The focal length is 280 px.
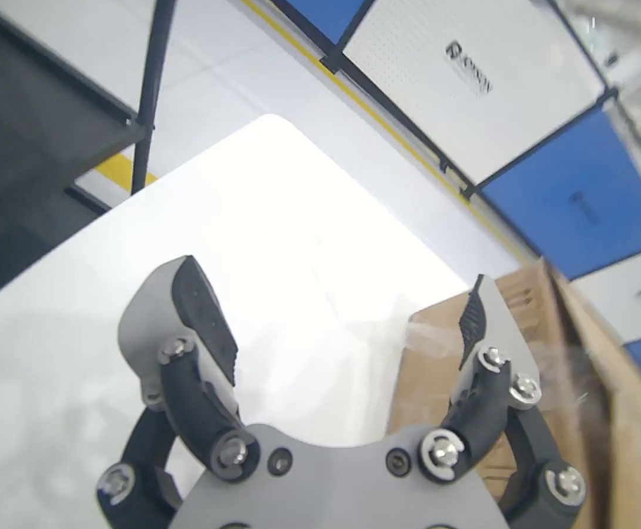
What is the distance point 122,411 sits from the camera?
0.570ft

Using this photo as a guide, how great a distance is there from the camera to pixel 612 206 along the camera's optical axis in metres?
1.977

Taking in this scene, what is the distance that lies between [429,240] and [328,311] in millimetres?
1566

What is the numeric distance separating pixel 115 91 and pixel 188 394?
1.264m

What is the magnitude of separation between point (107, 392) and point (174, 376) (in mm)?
148

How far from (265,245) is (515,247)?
9.638ft

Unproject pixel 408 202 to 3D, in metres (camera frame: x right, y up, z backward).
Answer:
(0.567, 0.397, -1.768)

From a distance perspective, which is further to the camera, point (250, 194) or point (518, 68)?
point (518, 68)

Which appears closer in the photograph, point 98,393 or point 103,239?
point 98,393

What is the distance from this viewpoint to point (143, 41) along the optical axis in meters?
1.104

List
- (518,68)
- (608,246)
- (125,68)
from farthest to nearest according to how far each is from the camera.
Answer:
(608,246)
(518,68)
(125,68)

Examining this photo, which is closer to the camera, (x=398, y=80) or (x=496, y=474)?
(x=496, y=474)

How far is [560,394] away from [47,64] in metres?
0.798

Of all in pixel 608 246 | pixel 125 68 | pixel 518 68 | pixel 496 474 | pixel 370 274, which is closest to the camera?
pixel 496 474

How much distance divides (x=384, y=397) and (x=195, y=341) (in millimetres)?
252

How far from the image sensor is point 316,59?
74.22 inches

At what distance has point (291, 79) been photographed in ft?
5.248

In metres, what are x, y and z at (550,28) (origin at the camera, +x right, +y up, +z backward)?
(1.350, 1.405, -1.431)

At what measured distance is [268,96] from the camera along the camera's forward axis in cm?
141.8

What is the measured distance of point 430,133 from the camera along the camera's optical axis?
82.87 inches

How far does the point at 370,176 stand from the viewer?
1640 mm

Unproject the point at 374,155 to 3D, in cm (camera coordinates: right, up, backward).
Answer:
(34.3, 69.4, -177.3)

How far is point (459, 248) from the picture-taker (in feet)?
6.116
